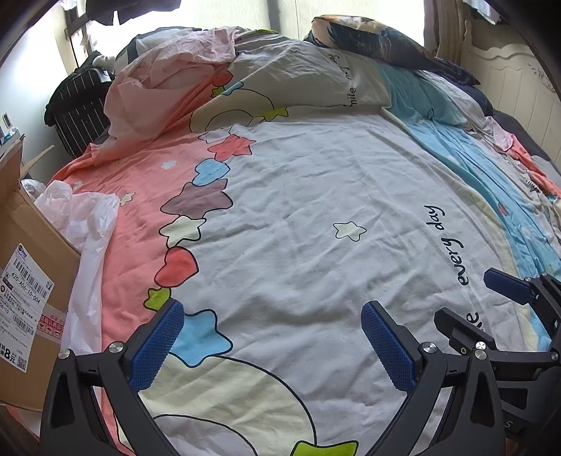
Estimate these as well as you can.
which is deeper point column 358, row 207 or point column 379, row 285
Point column 358, row 207.
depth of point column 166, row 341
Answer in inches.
That's 3.4 inches.
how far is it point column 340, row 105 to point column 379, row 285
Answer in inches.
Straight line: 15.7 inches.
